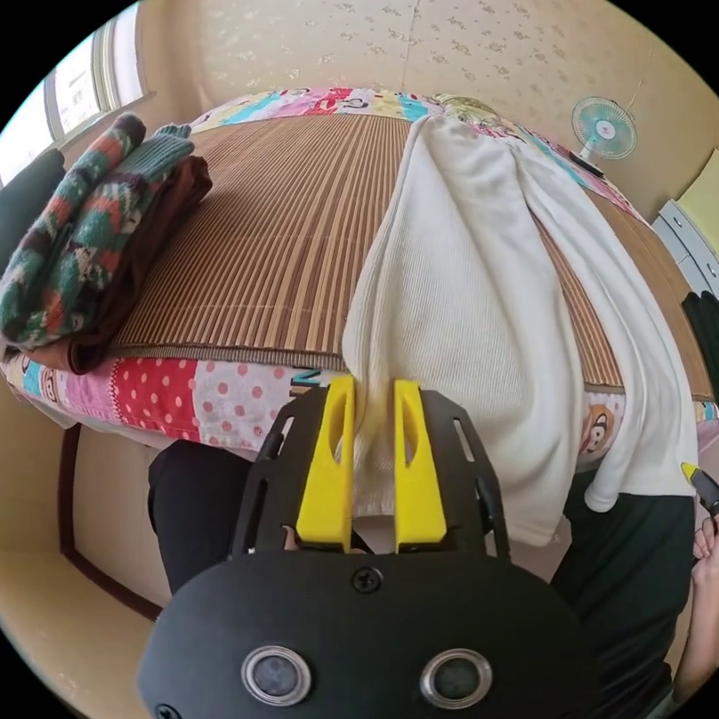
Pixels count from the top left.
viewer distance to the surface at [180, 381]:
19.4 cm
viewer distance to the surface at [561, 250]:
30.5 cm
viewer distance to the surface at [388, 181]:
34.6 cm
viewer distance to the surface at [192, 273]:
24.8 cm
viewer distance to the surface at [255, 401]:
19.4 cm
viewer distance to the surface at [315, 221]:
28.6 cm
